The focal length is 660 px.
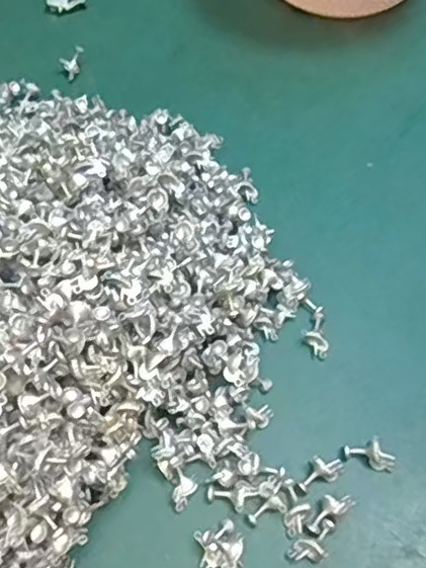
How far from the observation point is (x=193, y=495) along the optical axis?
0.874 ft

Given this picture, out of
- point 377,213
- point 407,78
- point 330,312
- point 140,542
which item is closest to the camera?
point 140,542

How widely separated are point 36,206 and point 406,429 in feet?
0.594

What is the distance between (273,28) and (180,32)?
0.058 m

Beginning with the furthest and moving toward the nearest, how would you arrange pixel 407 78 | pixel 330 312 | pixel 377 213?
1. pixel 407 78
2. pixel 377 213
3. pixel 330 312

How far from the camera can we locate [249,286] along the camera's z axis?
29.4 centimetres

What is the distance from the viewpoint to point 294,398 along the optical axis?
0.951 feet

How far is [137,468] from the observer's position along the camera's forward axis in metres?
0.271

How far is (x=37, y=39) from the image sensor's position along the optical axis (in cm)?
39.6

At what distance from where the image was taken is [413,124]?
37.2 centimetres

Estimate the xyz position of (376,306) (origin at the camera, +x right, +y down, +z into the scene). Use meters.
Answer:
(0.076, 0.010, 0.314)

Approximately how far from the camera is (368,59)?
394 millimetres

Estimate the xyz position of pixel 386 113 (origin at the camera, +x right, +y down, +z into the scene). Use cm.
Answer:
(9.7, -9.6, 37.5)

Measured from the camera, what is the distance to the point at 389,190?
348mm

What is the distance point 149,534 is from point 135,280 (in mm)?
100

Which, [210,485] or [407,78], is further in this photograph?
[407,78]

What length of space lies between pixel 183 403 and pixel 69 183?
10.3cm

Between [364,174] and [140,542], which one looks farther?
[364,174]

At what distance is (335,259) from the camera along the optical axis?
1.066 feet

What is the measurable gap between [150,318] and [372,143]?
0.593 feet

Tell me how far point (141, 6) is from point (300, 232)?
19.6cm

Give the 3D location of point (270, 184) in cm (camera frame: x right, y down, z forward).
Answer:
(3.0, -5.2, 34.6)
